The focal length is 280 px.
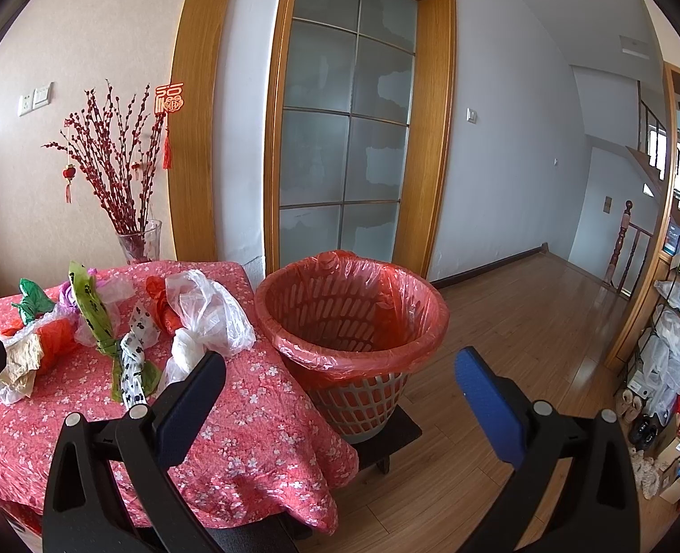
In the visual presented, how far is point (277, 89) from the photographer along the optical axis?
0.828 metres

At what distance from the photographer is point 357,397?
13.86 inches

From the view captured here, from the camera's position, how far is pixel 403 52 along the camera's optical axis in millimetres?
1268

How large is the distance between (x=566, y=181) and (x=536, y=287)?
6.977ft

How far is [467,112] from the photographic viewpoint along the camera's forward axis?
4.458 feet

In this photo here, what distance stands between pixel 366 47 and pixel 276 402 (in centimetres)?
170.4

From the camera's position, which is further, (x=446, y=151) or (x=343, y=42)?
(x=446, y=151)

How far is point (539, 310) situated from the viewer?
1.782 meters

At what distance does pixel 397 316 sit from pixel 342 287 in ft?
0.398

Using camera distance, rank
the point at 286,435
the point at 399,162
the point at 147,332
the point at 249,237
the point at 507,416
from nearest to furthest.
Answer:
the point at 507,416 < the point at 286,435 < the point at 147,332 < the point at 249,237 < the point at 399,162

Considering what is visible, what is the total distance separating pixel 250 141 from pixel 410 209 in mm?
1119

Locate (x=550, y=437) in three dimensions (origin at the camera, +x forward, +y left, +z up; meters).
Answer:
(0.050, -0.058, -0.045)

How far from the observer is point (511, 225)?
7.275 ft

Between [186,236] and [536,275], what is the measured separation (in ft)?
9.874

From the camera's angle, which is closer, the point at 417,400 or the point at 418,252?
the point at 417,400

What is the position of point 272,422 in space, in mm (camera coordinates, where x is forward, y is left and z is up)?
(224, 62, -134)

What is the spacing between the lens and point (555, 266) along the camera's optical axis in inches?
106.00

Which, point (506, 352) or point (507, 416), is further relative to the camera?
point (506, 352)

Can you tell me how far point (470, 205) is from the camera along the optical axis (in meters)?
1.735

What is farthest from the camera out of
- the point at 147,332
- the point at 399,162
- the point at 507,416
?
the point at 399,162

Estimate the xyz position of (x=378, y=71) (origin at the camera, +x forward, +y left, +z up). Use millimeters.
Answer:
(1278, -227, 1190)

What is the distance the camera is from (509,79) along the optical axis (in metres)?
1.429

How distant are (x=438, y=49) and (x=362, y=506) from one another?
218.5cm
